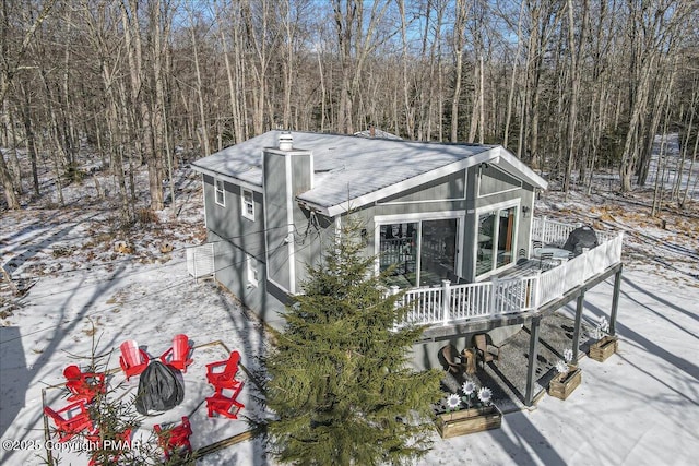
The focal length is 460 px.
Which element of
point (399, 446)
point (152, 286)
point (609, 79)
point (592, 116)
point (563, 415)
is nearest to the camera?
point (399, 446)

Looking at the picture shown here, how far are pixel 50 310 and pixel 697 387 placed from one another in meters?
15.9

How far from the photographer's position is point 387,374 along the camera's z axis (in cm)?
600

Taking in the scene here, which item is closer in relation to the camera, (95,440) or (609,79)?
(95,440)

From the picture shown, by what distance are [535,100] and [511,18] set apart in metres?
6.97

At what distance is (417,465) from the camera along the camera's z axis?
758 cm

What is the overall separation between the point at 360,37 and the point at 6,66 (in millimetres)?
16787

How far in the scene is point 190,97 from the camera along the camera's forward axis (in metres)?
35.5

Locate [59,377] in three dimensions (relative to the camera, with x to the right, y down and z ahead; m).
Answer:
(-6.04, 3.00, 9.66)

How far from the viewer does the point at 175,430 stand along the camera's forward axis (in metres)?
7.37

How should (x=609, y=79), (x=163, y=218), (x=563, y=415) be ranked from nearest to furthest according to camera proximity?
(x=563, y=415) < (x=163, y=218) < (x=609, y=79)

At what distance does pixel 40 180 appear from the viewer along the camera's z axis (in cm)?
2875

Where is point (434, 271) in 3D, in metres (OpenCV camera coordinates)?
(1.88, 0.85, 10.30)

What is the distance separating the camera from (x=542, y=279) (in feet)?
29.7

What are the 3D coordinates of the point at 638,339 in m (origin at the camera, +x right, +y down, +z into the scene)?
(7.50, 2.78, 12.03)

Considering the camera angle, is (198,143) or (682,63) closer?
(682,63)

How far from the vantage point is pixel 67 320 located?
482 inches

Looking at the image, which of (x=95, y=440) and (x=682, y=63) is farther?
(x=682, y=63)

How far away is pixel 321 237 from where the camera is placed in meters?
9.28

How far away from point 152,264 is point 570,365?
13.6 m

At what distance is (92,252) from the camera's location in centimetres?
1686

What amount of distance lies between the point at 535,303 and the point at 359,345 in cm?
469

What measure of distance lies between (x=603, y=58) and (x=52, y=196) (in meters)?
32.9
